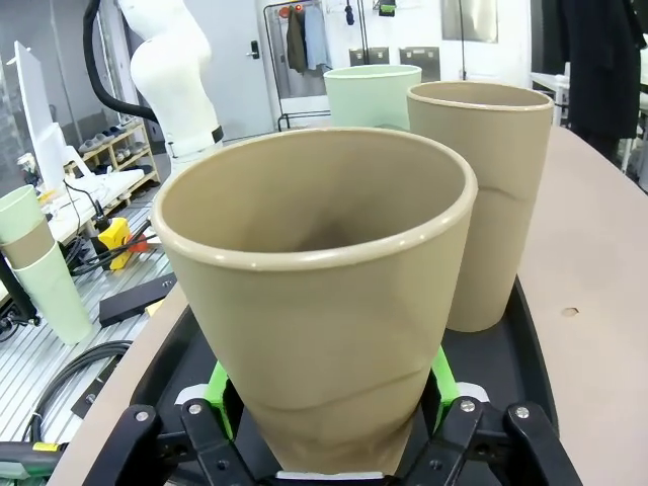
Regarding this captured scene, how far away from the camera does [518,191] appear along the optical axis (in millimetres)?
172

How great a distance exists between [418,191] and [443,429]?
0.071m

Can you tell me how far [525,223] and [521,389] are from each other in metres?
0.101

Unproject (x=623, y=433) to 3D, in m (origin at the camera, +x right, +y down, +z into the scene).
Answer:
(0.180, 0.111, 0.152)

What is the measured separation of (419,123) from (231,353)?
0.499 ft

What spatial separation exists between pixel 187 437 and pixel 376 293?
69 mm

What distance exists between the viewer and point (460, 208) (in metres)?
0.067

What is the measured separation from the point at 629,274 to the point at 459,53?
3.769 meters

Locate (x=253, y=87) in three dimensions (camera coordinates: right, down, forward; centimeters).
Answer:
(-83.3, -182.3, 373.9)

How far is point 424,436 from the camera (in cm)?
18.2

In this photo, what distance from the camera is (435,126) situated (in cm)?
17.0

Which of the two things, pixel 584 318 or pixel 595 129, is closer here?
pixel 584 318

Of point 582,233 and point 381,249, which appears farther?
point 582,233

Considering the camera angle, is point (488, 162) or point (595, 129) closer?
point (488, 162)

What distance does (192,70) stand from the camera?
0.543 metres

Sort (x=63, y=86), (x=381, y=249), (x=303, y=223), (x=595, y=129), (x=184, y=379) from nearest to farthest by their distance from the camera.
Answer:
1. (x=381, y=249)
2. (x=303, y=223)
3. (x=184, y=379)
4. (x=595, y=129)
5. (x=63, y=86)

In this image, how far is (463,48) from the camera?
10.484ft

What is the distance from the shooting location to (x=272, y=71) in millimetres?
3615

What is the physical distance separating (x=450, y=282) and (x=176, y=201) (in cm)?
7.4

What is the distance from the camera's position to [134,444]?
7.8 cm

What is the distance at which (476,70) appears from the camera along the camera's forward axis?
329.5 centimetres

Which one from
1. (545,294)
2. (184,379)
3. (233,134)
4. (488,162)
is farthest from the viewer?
(233,134)

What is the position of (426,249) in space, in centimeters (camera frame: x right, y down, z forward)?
(1.7, 0.0, 6.3)
